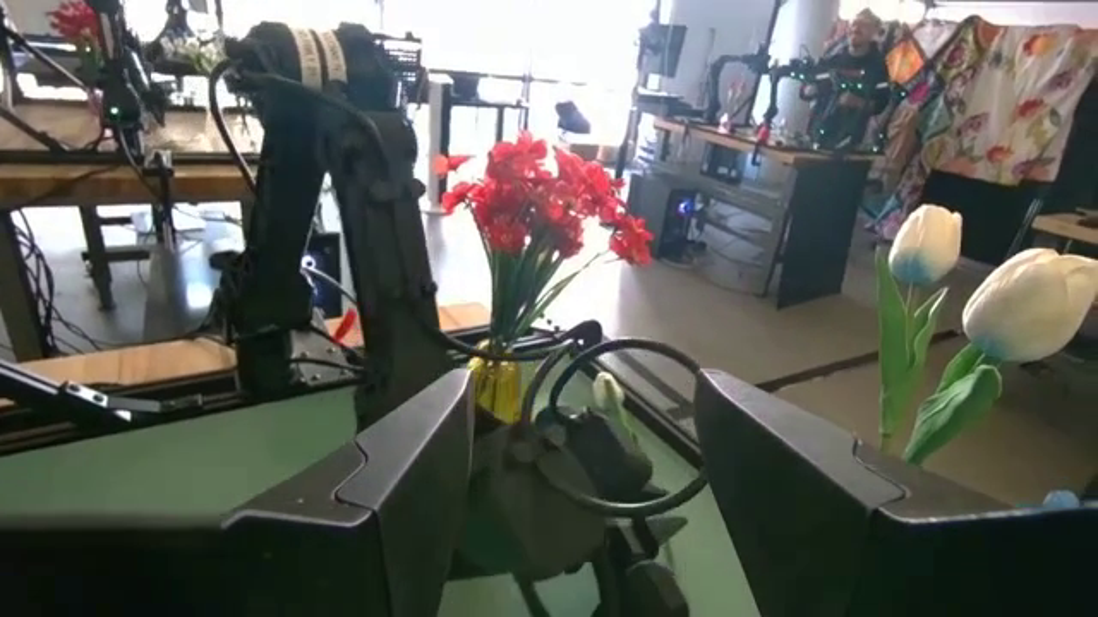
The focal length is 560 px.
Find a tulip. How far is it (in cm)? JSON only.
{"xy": [1026, 309], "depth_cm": 20.3}
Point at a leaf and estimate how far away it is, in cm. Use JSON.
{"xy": [958, 405], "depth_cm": 23.2}
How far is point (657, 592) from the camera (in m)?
0.34
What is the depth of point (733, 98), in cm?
376.3
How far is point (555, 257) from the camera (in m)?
0.46
